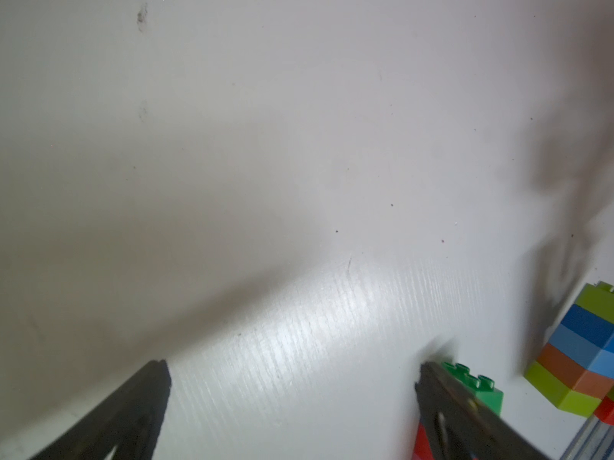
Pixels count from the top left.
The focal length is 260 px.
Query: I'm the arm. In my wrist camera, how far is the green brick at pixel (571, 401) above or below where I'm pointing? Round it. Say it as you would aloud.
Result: Down thirteen centimetres.
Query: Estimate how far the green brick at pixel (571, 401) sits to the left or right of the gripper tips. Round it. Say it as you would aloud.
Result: Right twenty-three centimetres.
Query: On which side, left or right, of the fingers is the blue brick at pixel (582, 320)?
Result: Right.
